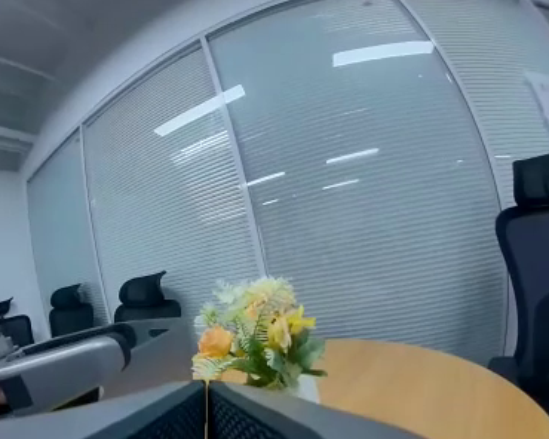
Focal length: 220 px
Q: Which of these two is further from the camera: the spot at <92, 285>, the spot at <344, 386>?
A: That's the spot at <92, 285>.
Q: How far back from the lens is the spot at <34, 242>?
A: Approximately 130.6cm.
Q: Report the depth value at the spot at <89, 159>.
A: 122.9cm from the camera.
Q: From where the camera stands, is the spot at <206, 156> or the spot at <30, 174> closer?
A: The spot at <206, 156> sits closer.
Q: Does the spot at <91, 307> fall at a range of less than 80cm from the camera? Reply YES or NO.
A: NO
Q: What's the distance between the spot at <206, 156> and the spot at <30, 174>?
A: My estimate is 196.3cm.
